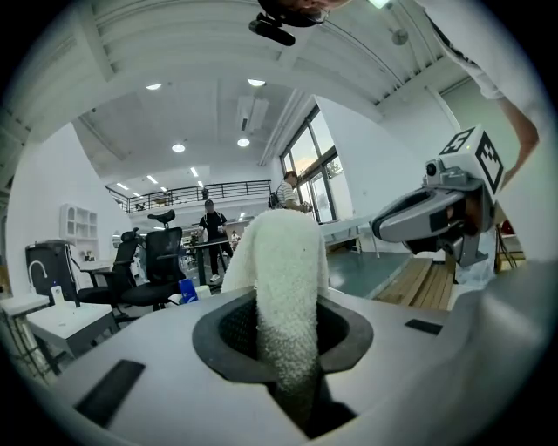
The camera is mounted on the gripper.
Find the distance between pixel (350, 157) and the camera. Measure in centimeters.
284.2 cm
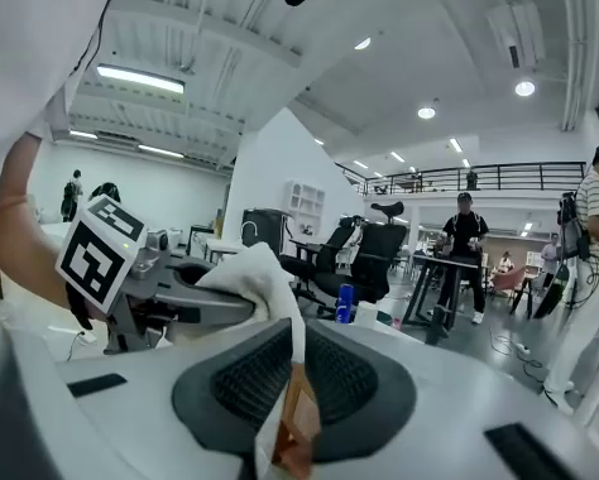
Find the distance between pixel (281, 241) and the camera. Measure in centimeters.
316.2 cm
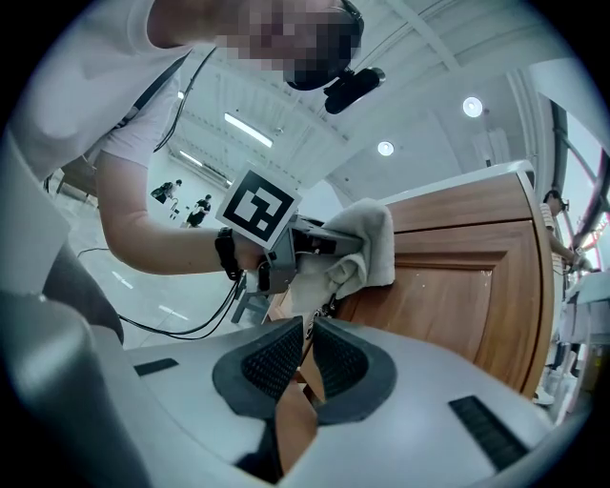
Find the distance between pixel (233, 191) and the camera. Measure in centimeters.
12.6 cm
